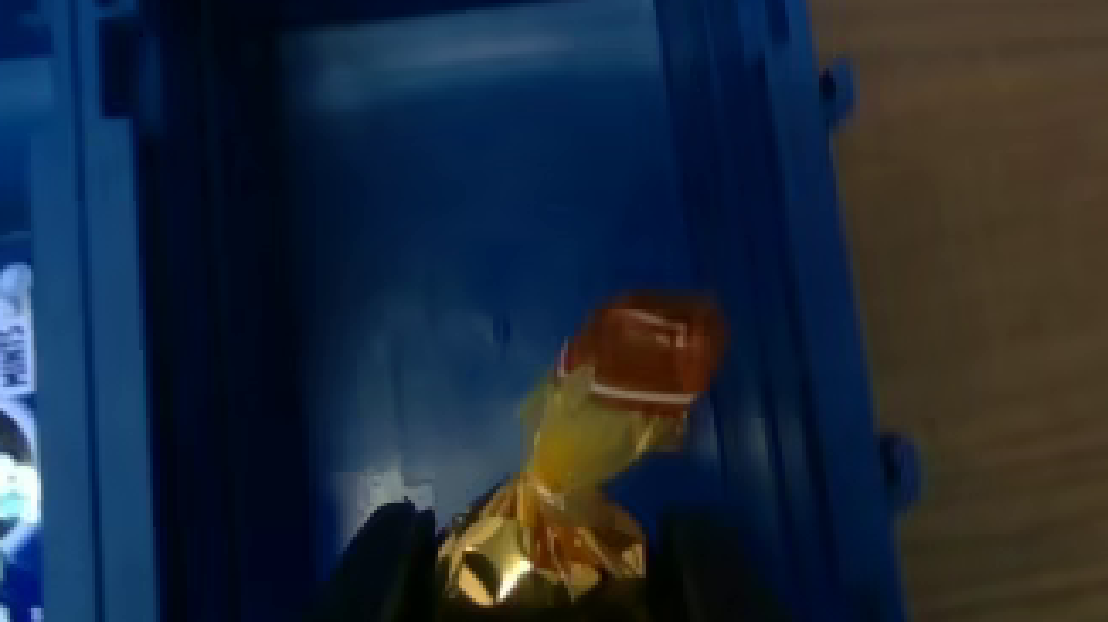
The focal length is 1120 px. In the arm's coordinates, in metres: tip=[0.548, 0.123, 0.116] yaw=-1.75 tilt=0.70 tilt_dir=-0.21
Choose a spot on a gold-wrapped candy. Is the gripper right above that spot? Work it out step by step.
Gold-wrapped candy: at (569, 518)
Going straight down, the gripper lands at: (571, 511)
Offset right in the picture ≈ -0.001 m
Offset up in the picture ≈ 0.000 m
Picture right, in the arm's axes = (cos(yaw), sin(yaw)) = (cos(-1.75), sin(-1.75)) = (-0.178, -0.984)
Picture up, in the arm's axes = (-sin(yaw), cos(yaw)) = (0.984, -0.178)
Move = offset right × picture right + offset up × picture up = -0.001 × (-0.178, -0.984) + 0.000 × (0.984, -0.178) = (0.000, 0.001) m
Target = tip + move = (0.548, 0.123) + (0.000, 0.001) = (0.548, 0.124) m
Distance to move = √(0.000² + 0.001²) = 0.001 m
Lined up (within 0.02 m)? 0.001 < 0.02, so yes
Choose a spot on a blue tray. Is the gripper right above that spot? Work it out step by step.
Blue tray: at (797, 232)
Going straight down, the gripper lands at: (571, 511)
Offset right in the picture ≈ 0.030 m
Offset up in the picture ≈ 0.032 m
Picture right, in the arm's axes = (cos(yaw), sin(yaw)) = (cos(-1.75), sin(-1.75)) = (-0.178, -0.984)
Picture up, in the arm's axes = (-sin(yaw), cos(yaw)) = (0.984, -0.178)
Move = offset right × picture right + offset up × picture up = 0.030 × (-0.178, -0.984) + 0.032 × (0.984, -0.178) = (0.026, -0.035) m
Target = tip + move = (0.548, 0.123) + (0.026, -0.035) = (0.574, 0.088) m
Distance to move = √(0.026² + (-0.035)²) = 0.044 m
Lined up (within 0.02 m)? 0.044 ≥ 0.02, so no
